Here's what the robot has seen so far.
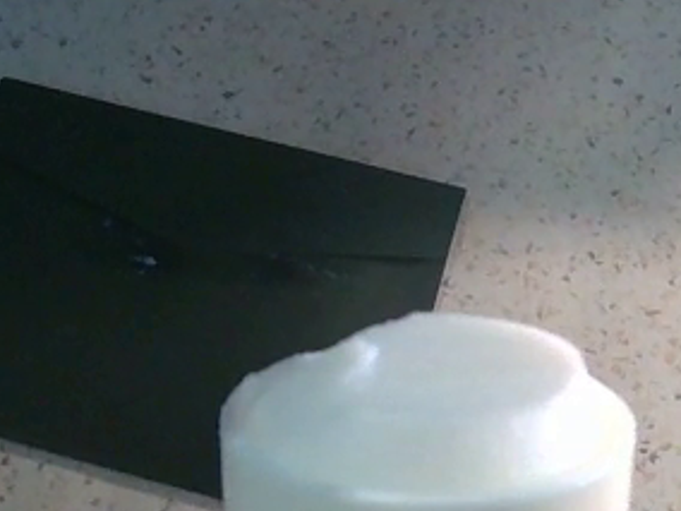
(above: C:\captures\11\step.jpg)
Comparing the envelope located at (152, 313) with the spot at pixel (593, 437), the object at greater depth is the envelope located at (152, 313).
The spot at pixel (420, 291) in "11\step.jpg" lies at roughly 314 millimeters from the camera.
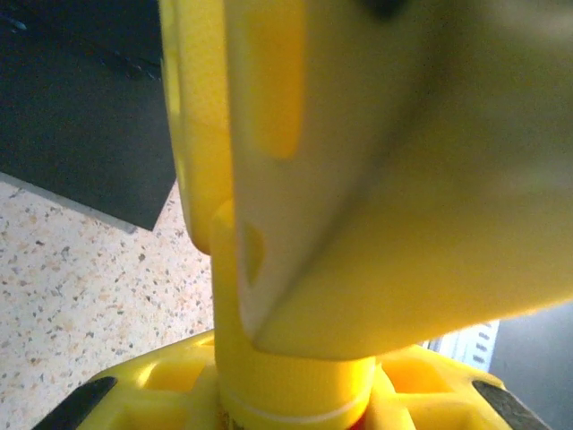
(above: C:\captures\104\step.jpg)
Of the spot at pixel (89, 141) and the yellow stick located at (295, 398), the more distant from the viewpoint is the spot at pixel (89, 141).
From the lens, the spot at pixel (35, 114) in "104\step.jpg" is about 172 millimeters away.
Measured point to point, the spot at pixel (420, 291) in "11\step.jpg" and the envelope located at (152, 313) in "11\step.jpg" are 90 millimeters apart.
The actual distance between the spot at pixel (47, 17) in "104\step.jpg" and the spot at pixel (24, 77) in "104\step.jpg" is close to 34 millimeters.
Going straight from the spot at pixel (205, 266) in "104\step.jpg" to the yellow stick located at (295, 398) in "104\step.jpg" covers 166 millimeters.
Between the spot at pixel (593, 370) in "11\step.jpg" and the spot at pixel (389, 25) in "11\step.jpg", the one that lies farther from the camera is the spot at pixel (389, 25) in "11\step.jpg".
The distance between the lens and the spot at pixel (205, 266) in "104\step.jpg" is 209 millimeters.
